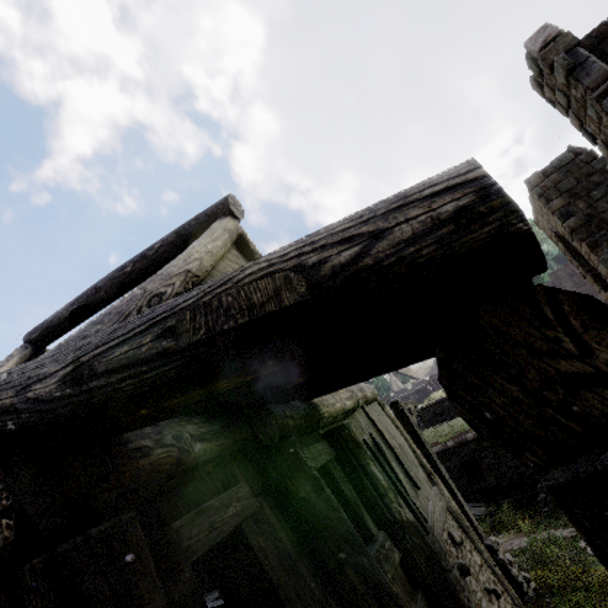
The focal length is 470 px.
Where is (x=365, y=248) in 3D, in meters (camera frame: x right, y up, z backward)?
(0.19, 0.18, -1.55)

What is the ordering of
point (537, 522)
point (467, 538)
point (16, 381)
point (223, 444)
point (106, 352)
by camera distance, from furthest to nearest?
point (537, 522)
point (467, 538)
point (223, 444)
point (16, 381)
point (106, 352)

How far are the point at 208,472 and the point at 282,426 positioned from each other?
1604 mm

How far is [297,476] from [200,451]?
117 cm

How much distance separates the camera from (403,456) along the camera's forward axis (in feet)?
30.1

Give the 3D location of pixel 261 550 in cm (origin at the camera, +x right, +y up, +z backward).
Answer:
(-30, -167, -313)

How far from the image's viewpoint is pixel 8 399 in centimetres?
188

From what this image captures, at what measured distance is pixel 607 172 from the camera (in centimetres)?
1691

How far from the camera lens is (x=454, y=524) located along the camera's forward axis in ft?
31.9

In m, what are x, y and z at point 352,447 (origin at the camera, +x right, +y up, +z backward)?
(0.58, -1.80, -5.99)

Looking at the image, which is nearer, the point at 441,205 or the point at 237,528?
the point at 441,205

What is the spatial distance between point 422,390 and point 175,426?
177 ft

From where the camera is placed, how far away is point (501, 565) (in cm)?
1071

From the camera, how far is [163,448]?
9.27ft

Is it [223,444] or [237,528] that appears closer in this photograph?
[237,528]

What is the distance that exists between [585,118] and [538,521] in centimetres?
1232

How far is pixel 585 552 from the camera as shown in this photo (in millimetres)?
11598

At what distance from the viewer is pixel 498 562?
422 inches

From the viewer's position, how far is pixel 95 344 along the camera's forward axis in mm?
1848

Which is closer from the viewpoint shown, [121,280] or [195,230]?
[195,230]

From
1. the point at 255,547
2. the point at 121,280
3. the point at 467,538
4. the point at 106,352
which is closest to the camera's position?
the point at 106,352

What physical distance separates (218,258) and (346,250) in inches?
174

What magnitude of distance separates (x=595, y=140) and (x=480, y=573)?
890cm
